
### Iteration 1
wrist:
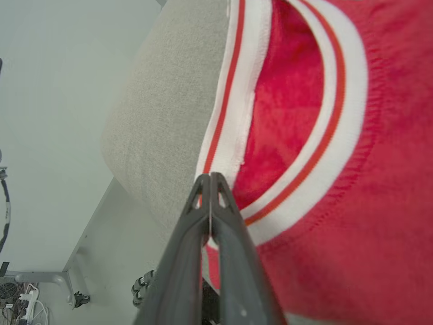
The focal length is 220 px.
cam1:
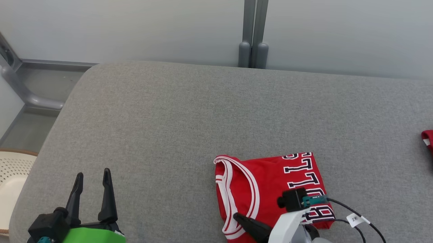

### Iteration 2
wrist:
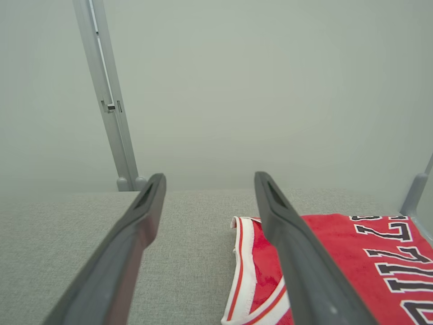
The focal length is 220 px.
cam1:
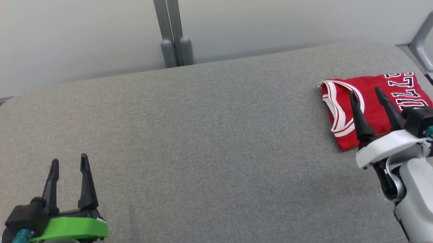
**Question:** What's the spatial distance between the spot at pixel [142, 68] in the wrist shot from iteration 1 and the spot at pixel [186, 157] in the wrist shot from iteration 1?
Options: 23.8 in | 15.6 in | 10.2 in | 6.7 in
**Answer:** 10.2 in

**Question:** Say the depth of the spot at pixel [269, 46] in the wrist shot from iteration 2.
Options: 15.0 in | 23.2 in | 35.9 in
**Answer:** 23.2 in

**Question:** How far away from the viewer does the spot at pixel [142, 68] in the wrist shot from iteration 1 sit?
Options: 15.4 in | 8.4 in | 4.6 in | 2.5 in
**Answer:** 15.4 in

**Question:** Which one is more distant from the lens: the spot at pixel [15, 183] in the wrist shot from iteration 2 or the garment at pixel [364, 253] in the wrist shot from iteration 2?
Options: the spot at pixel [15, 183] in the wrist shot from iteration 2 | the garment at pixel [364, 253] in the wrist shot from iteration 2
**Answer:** the spot at pixel [15, 183] in the wrist shot from iteration 2

